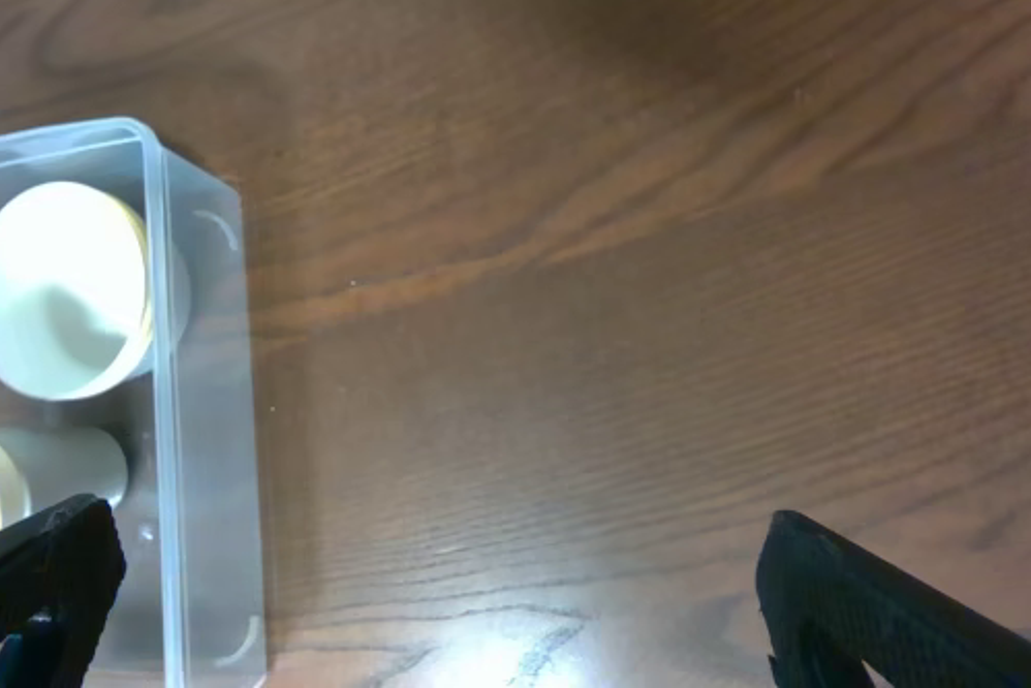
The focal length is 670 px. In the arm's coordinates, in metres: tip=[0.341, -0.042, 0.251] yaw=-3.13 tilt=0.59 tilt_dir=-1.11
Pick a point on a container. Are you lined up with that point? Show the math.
Container: at (184, 622)
Going straight down, the gripper lands at: (574, 430)
Error right in the image ~ -0.163 m
Error up in the image ~ -0.084 m
Image right, in the arm's axes = (cos(yaw), sin(yaw)) = (cos(-3.13), sin(-3.13)) = (-1.000, -0.012)
Image up, in the arm's axes = (-sin(yaw), cos(yaw)) = (0.012, -1.000)
Move = error right * image right + error up * image up = -0.163 * (-1.000, -0.012) + (-0.084) * (0.012, -1.000) = (0.162, 0.086) m
Goal = tip + move = (0.341, -0.042) + (0.162, 0.086) = (0.503, 0.044) m
Length of the move = sqrt(0.162**2 + 0.086**2) = 0.183 m
Lined up (within 0.02 m)? 0.183 >= 0.02, so no
